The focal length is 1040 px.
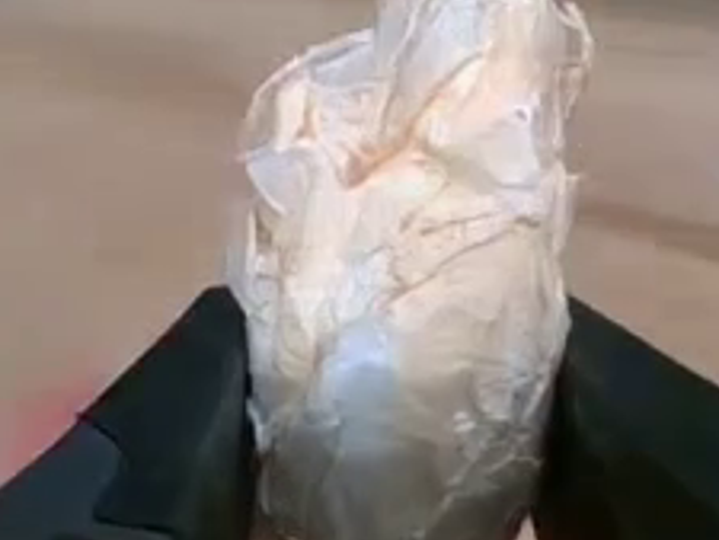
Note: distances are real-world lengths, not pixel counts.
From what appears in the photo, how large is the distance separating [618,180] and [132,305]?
0.591 feet

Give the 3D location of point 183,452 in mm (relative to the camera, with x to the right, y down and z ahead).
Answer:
(-12, 12, 72)

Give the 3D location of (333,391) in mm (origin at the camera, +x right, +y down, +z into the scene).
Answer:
(-2, 10, 88)

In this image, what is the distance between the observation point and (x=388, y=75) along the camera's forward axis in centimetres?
9.8

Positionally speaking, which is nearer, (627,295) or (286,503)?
(286,503)

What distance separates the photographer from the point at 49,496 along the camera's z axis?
6.5 cm

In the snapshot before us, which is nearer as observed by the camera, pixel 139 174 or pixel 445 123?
pixel 445 123

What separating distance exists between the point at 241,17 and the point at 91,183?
0.09 meters

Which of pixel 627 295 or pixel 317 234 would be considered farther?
pixel 627 295

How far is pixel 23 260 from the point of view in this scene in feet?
1.38

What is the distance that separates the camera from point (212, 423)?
77mm

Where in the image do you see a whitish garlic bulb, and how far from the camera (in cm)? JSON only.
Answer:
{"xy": [410, 266], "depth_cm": 9.0}

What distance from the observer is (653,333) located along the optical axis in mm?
284

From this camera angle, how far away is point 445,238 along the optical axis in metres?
0.09

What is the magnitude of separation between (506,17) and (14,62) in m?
0.43

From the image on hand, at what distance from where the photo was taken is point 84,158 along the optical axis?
0.43 metres

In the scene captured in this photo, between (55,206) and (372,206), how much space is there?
1.162 ft

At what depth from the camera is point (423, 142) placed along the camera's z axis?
94mm
